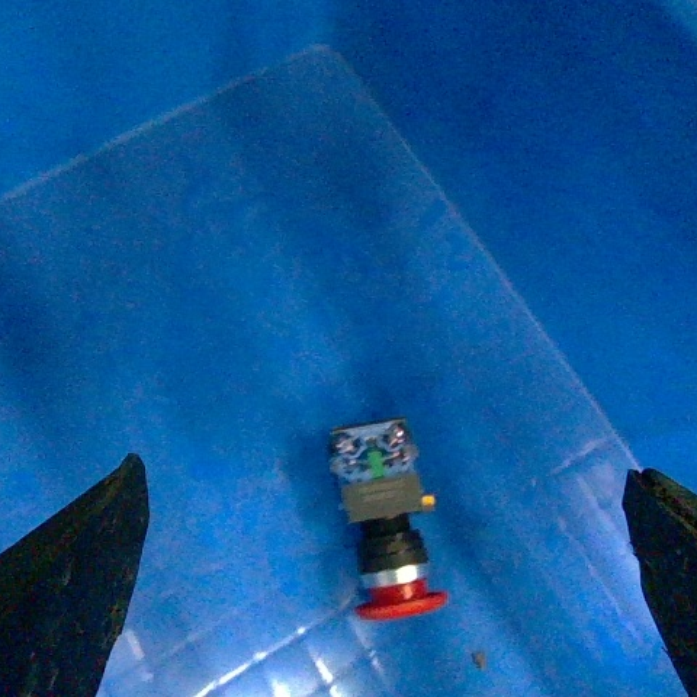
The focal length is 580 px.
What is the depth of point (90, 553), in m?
0.080
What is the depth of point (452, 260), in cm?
30.1
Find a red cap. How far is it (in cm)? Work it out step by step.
Position in the image: (402, 601)
Opposite edges: (355, 609), (445, 592)
Apparent size = √((445 − 355)² + (609 − 592)²) = 92 px
Physical size ≈ 3.6 cm
Distance = focal length × physical size ÷ apparent size = 580 × 3.6 ÷ 92 = 22.7 cm
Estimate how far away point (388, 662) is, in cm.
24.3
